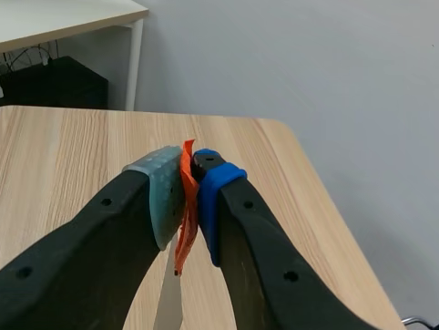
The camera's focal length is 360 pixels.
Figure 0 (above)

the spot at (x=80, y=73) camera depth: 120.5 cm.
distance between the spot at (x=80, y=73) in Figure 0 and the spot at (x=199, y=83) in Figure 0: 41.9 cm.
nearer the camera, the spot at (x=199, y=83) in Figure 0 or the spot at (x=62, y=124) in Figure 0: The spot at (x=62, y=124) in Figure 0.
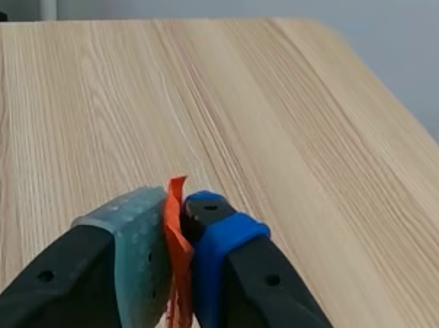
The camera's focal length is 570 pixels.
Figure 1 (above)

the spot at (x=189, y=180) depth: 46.6 cm.
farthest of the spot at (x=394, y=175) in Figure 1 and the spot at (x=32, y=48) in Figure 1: The spot at (x=32, y=48) in Figure 1.
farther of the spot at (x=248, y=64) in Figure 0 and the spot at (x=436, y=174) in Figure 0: The spot at (x=248, y=64) in Figure 0.
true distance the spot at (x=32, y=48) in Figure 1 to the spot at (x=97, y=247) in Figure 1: 53.7 cm.
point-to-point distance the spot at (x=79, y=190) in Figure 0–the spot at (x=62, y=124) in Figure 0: 16.1 cm.
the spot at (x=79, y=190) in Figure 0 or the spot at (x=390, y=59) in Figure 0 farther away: The spot at (x=390, y=59) in Figure 0.
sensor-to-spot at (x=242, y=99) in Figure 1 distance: 56.7 cm.
